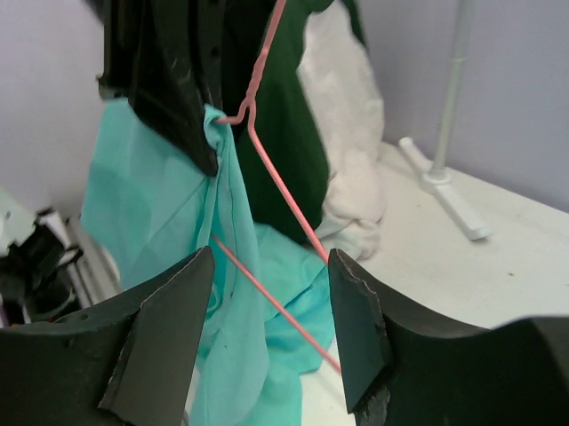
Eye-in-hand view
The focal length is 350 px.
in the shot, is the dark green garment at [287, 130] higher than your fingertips Yes.
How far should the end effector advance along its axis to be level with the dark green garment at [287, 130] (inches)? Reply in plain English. Moving straight along its axis, the tool tip reaches the level of the dark green garment at [287, 130] after 11.2 in.
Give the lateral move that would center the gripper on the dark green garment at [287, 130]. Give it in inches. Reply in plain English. The off-center distance of the dark green garment at [287, 130] from the gripper centerline is 0.3 in to the right.
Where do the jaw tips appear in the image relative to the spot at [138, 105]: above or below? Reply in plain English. The jaw tips appear below the spot at [138, 105] in the image.
